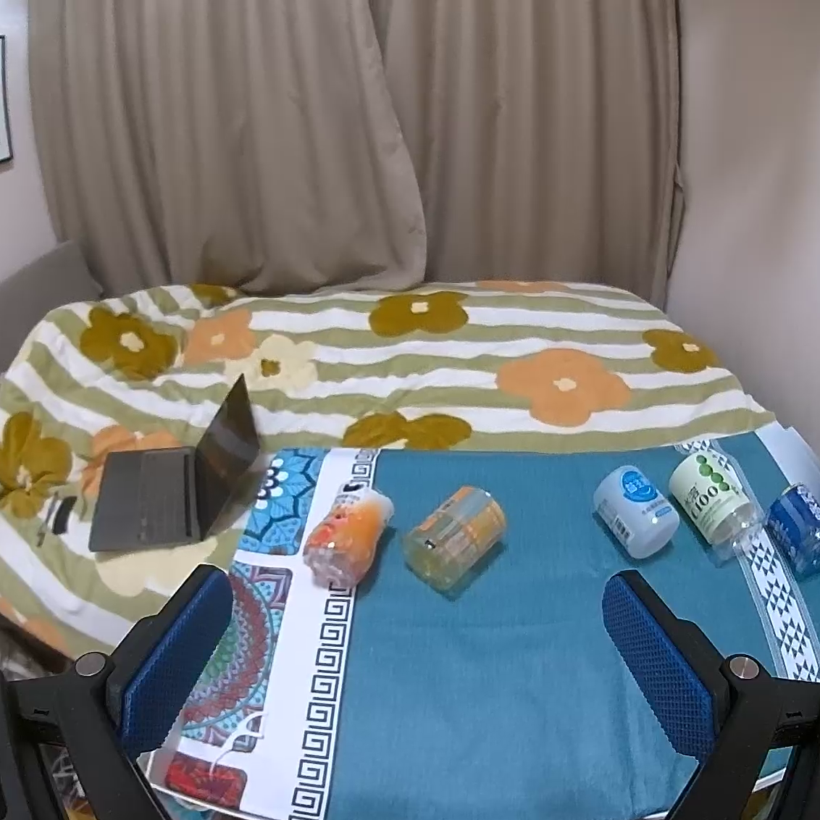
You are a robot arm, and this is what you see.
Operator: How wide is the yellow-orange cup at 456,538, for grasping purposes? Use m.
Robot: 0.059 metres
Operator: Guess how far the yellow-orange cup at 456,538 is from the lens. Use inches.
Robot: 14.0 inches
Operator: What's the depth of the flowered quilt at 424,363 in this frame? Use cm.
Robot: 98.8 centimetres
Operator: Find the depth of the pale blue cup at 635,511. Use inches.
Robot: 14.3 inches
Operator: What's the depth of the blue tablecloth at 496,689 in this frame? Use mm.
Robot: 305 millimetres
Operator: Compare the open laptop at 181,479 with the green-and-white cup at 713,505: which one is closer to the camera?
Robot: The green-and-white cup
